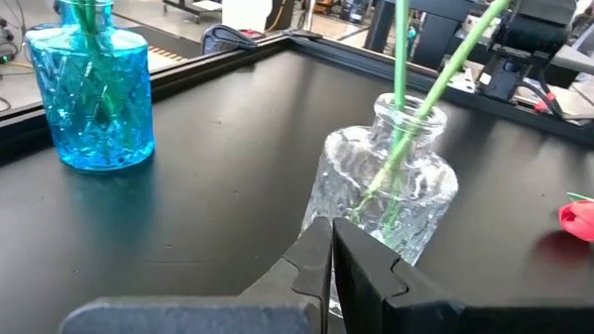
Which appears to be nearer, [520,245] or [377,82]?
[520,245]

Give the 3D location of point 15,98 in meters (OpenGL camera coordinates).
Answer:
(-1.622, 0.393, -1.870)

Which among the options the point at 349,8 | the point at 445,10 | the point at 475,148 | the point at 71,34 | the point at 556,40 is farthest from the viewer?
the point at 349,8

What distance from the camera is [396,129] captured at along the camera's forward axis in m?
0.125

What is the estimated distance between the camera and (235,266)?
0.591ft

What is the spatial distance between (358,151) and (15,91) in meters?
2.513

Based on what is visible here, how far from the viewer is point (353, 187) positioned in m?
0.128

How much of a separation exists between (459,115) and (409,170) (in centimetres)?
38.6

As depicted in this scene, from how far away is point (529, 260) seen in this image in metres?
0.228

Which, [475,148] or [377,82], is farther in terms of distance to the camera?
[377,82]

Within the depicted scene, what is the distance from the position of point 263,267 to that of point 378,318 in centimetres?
13.0

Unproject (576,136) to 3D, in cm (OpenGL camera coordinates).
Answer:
(41.2, 4.5, -46.1)

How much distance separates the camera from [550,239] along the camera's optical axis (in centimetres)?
25.3

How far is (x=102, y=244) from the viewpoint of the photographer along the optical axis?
0.578 ft

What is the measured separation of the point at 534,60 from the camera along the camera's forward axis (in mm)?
462

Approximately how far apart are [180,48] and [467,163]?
3.198 metres

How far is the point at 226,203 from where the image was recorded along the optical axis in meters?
0.221

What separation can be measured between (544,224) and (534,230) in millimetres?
18

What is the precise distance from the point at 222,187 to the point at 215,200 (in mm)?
15

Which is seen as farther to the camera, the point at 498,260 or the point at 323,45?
the point at 323,45

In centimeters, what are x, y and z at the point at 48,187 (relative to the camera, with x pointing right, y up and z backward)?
(-15.7, -1.3, -20.3)

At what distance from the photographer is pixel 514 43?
0.457 metres

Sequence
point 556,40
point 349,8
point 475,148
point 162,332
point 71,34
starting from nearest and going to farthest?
point 162,332 < point 71,34 < point 475,148 < point 556,40 < point 349,8
